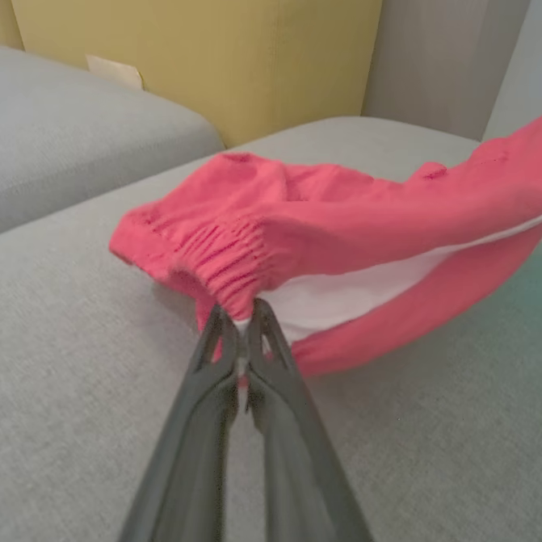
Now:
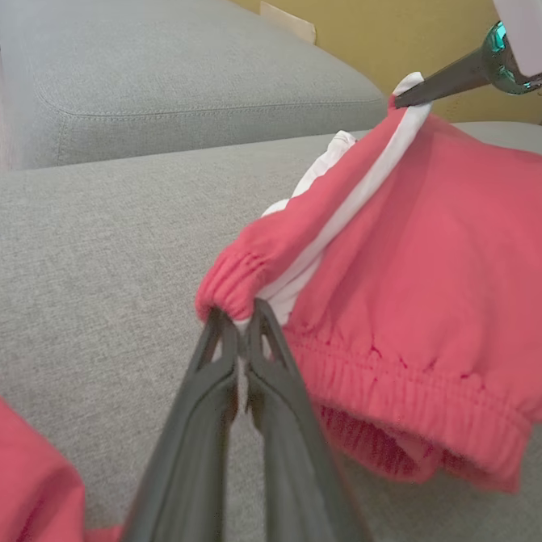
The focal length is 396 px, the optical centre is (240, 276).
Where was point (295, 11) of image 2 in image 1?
[117, 60]
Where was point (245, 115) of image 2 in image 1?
[63, 180]
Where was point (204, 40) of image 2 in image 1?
[12, 115]
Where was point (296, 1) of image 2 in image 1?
[115, 50]
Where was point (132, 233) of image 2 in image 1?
out of view
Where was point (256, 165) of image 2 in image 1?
[27, 246]
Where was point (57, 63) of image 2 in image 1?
out of view
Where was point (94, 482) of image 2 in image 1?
out of view
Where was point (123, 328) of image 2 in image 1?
out of view
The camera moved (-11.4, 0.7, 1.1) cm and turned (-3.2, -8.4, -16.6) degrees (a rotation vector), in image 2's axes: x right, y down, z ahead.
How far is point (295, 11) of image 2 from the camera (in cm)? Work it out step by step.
In image 1: (117, 60)
Lens distortion: small
With the camera's turn undone = (117, 60) rotated by (3.2, 8.4, 16.6) degrees = (244, 18)
Parallax in x = 244 - 295 = -51 px
Pixels from centre = 244 - 240 = 4 px
Depth = (focal length × move right - pixels from centre × move ahead) / parallax = (396 × (-11.4) - 4 × 1.1) / (-51) = (-4514.4 - 4.4) / (-51) = -4518.8 / (-51) = 88.6 cm
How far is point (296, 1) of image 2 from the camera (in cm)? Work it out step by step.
In image 1: (115, 50)
Lens distortion: too large to triangulate
Estimated depth ≈ 85.7 cm
